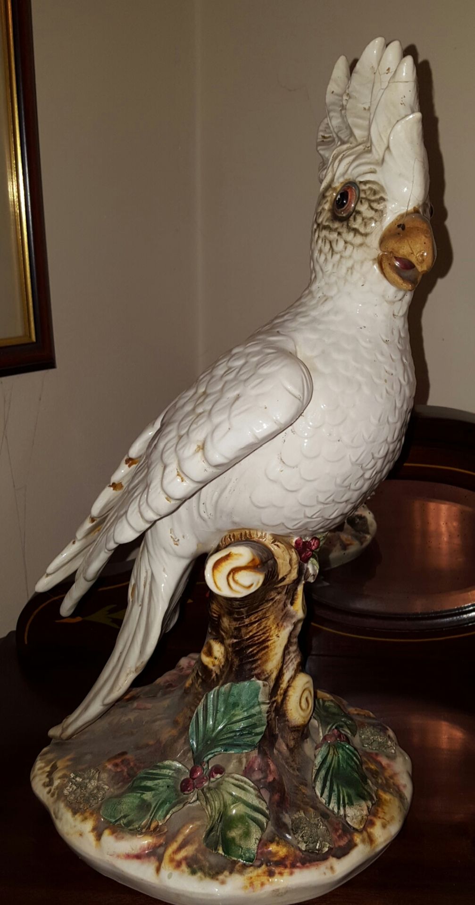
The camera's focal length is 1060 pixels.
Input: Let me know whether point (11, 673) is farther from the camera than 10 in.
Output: yes
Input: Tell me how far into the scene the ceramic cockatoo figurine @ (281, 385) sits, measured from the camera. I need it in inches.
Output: 19.2 in
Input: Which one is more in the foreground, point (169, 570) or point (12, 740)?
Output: point (169, 570)
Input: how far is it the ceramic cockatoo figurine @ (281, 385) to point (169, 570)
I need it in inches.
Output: 5.2 in
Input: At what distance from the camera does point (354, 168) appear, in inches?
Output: 20.2 in
